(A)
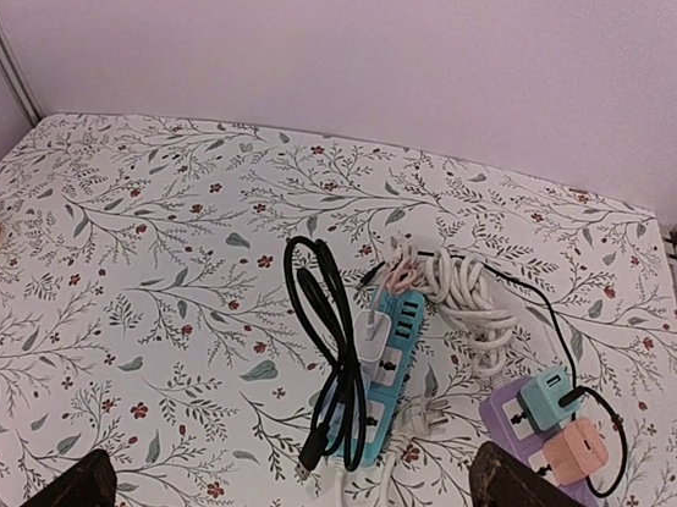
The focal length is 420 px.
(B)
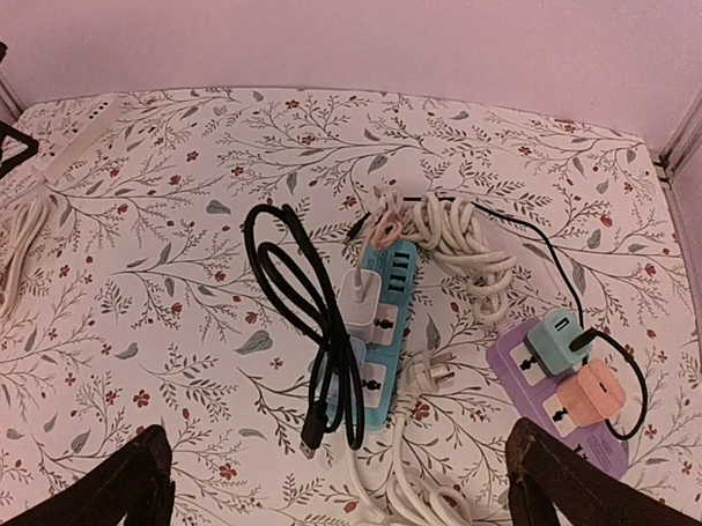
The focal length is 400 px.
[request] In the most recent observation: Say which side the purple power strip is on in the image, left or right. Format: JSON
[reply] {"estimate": "right"}
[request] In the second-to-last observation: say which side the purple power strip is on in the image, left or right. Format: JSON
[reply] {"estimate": "right"}
